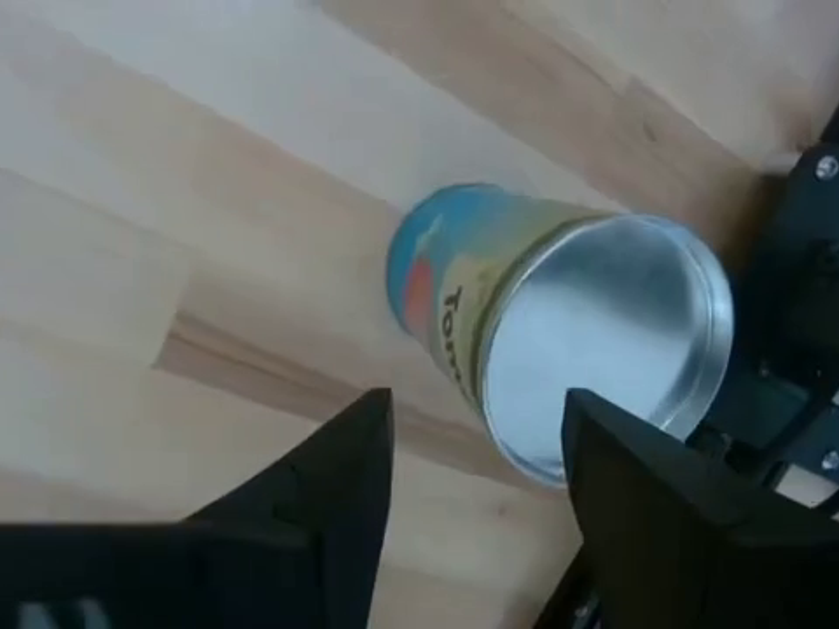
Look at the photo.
Input: Up or down from the gripper's aim in the wrist cam: how far to the tomato can near (561, 324)?
Output: 1.1 cm up
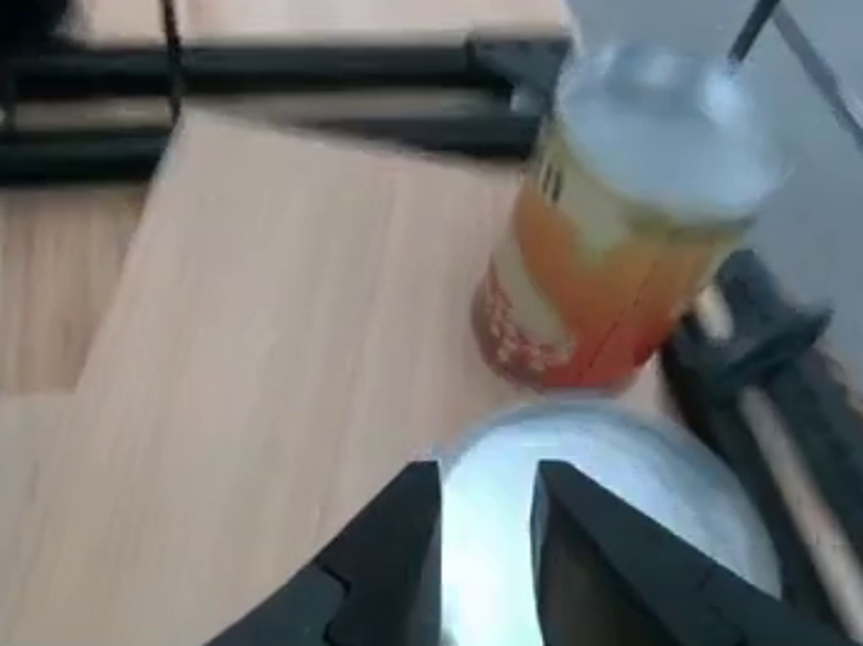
Input: Up or down from the gripper's aim in the wrist cam: how far to the silver-topped can near (501, 546)?
Output: 3.0 cm down
